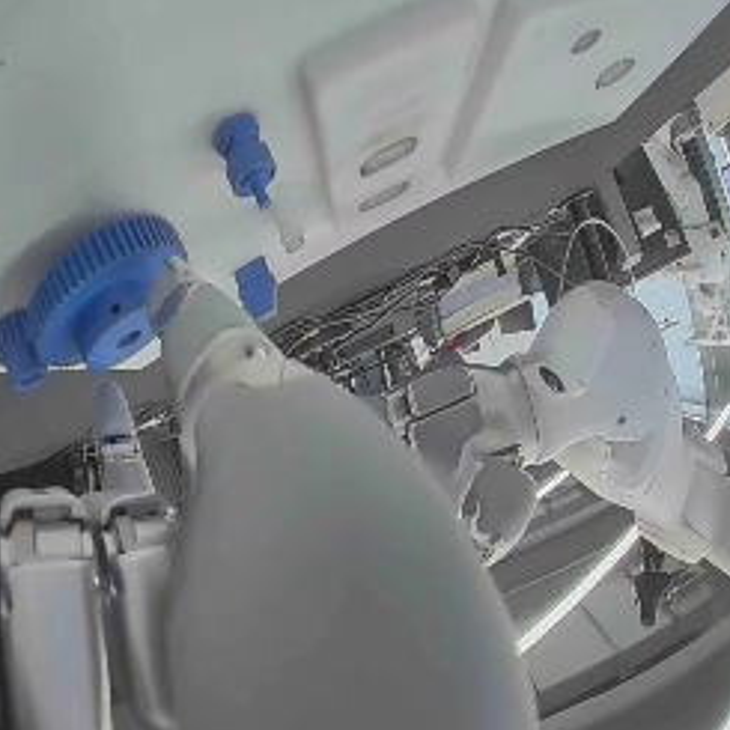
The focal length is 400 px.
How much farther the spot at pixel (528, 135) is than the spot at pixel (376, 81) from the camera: 0.115 m.
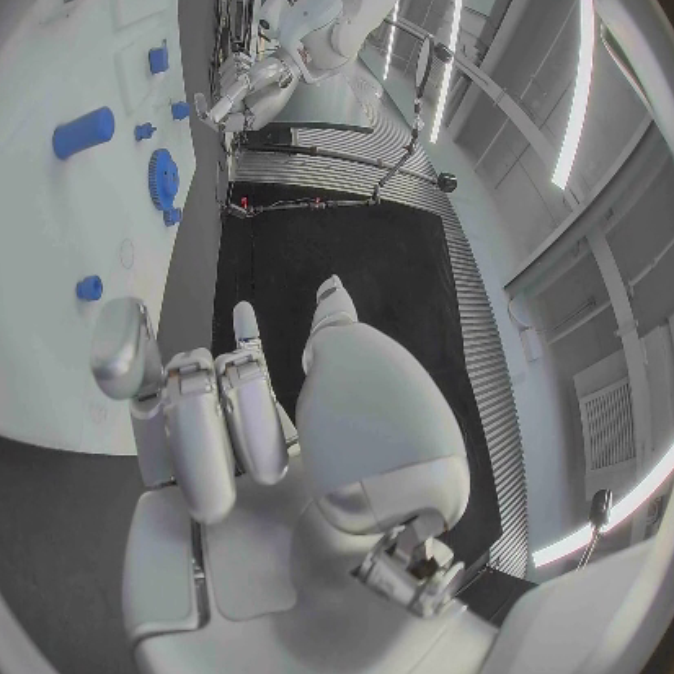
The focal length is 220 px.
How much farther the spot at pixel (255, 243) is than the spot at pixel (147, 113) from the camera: 0.827 m.
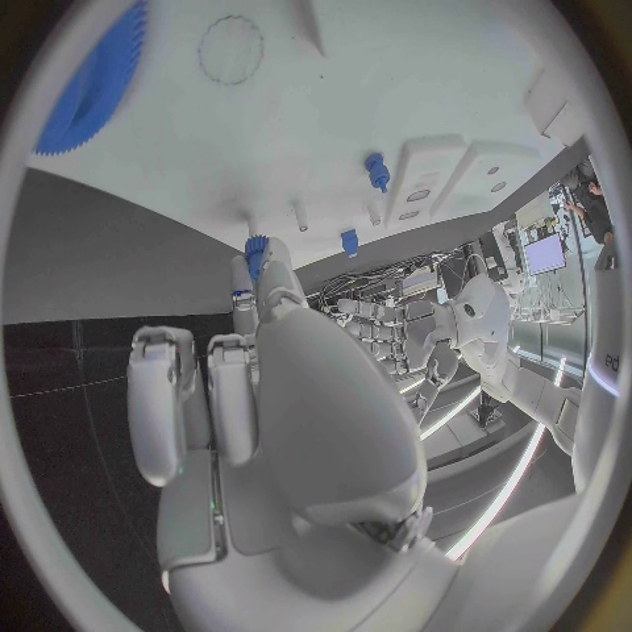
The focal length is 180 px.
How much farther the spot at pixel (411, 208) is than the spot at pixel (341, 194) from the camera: 0.027 m.
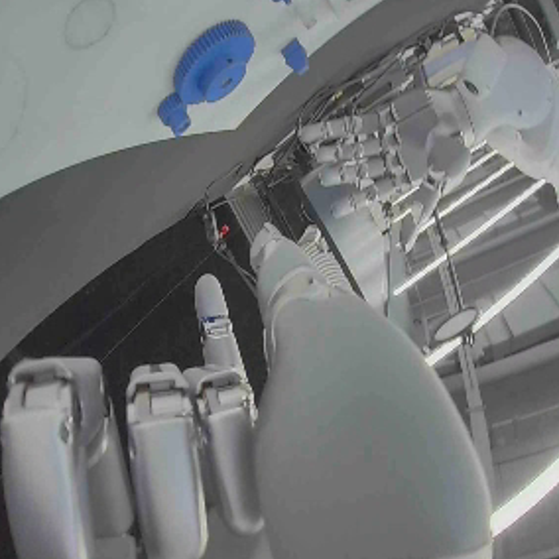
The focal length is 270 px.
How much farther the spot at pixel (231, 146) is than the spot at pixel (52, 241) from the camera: 0.222 m.
